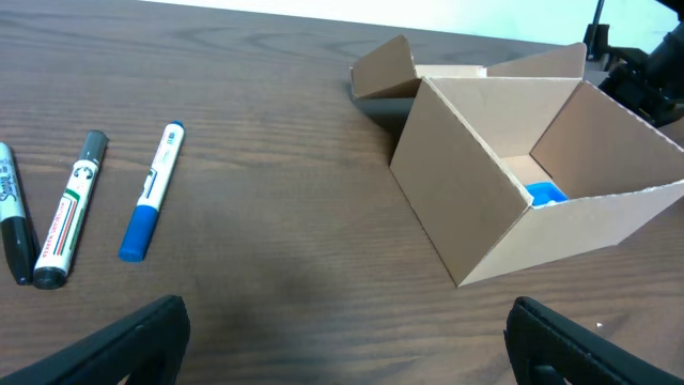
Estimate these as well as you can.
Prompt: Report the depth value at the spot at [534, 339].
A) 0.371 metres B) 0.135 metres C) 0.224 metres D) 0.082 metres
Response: D

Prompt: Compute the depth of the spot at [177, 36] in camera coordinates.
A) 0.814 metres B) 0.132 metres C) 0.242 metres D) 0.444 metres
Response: D

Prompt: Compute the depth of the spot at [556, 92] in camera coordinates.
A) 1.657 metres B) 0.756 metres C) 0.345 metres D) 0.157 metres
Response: C

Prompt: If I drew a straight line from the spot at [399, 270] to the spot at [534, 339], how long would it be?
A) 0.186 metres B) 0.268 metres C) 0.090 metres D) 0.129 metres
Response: A

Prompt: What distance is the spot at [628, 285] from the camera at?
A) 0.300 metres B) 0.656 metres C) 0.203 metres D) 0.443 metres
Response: A

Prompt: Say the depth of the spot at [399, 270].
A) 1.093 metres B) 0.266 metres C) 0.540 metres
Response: B

